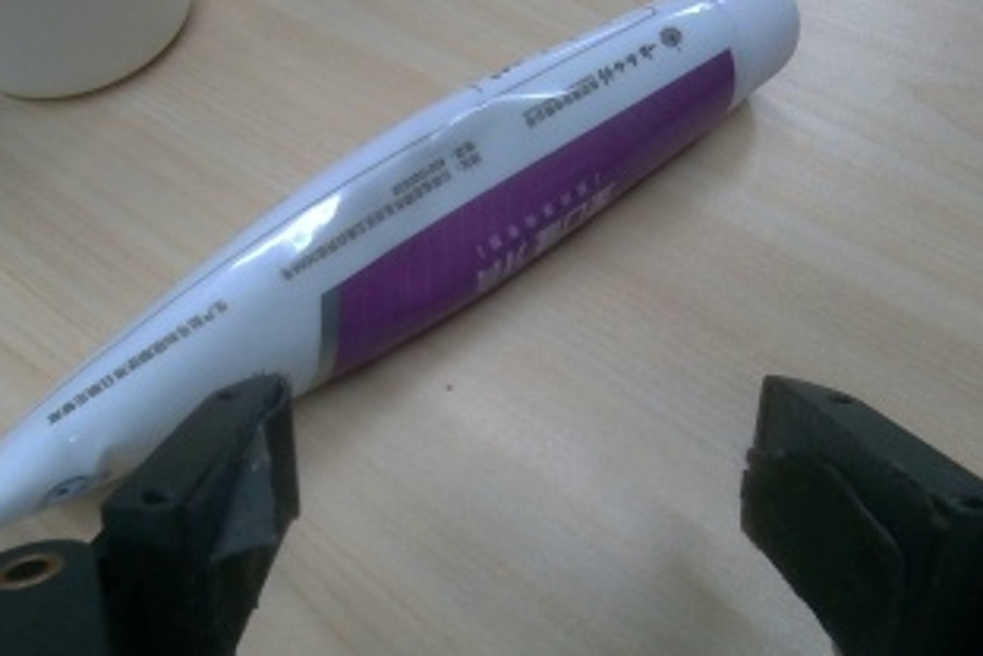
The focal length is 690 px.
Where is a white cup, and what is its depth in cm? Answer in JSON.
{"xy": [45, 45], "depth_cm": 17.3}
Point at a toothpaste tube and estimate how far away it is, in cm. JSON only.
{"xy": [452, 200], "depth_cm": 13.2}
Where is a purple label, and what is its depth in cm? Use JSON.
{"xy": [452, 263], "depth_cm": 13.4}
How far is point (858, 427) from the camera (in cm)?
7.6
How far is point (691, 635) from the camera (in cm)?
11.9
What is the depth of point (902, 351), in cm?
14.0
